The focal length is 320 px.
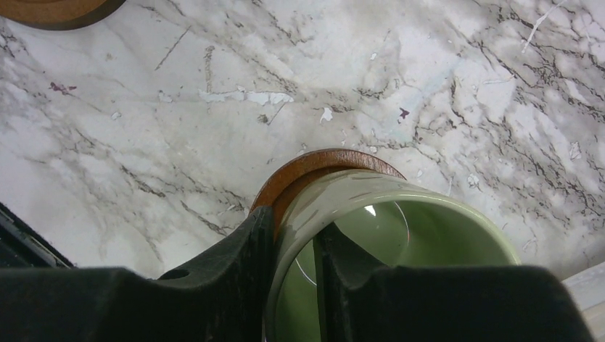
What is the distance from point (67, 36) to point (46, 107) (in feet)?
0.139

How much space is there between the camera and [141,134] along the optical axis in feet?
0.606

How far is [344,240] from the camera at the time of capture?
0.099 meters

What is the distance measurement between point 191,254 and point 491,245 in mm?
162

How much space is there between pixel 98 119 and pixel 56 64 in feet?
0.124

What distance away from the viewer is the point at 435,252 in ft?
0.536

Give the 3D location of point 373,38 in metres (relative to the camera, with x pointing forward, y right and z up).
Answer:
(0.185, 0.041, 0.078)

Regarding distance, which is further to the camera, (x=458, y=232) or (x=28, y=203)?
(x=28, y=203)

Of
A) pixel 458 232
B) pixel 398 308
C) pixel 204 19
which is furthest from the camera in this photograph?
pixel 204 19

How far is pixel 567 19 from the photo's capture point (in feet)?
0.619

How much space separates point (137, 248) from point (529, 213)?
24.9cm

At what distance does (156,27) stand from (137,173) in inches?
3.35

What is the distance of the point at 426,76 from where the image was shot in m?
0.189

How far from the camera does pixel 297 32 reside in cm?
18.2

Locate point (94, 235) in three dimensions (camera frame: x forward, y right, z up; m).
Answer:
(0.190, -0.127, -0.039)

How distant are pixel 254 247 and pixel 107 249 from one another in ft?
0.472

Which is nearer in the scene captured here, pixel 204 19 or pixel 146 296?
pixel 146 296

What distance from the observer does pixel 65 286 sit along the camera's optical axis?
0.033m

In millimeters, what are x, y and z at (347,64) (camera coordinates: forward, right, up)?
(186, 26, 63)

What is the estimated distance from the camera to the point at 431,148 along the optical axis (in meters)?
0.194

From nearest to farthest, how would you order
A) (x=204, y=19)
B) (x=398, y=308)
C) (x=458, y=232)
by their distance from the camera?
1. (x=398, y=308)
2. (x=458, y=232)
3. (x=204, y=19)

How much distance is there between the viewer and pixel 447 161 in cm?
19.5

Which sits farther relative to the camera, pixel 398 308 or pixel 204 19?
pixel 204 19
